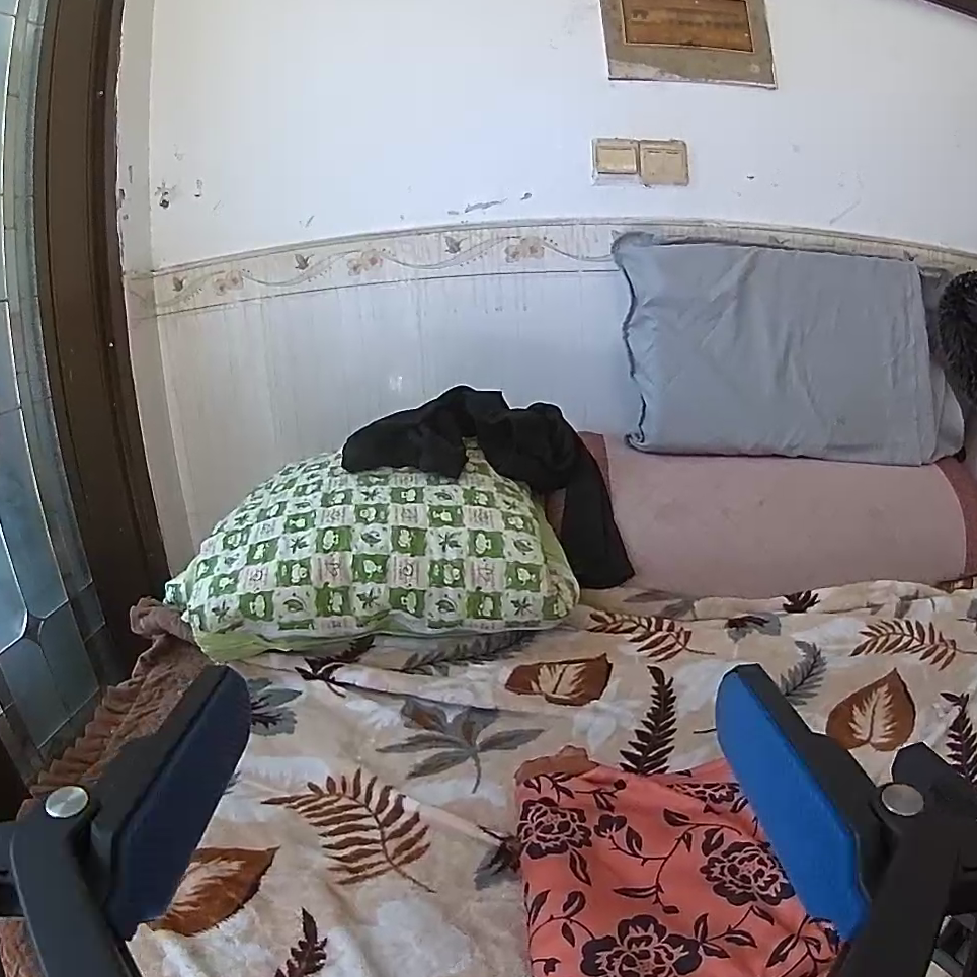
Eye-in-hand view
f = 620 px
Question: checking depth order, the black garment at pixel column 528, row 445 or the leaf-print blanket at pixel column 337, row 957 nearer the camera?
Answer: leaf-print blanket

Question: How long is the green patterned pillow physically? Measure in mm. Digits only.
Answer: 486

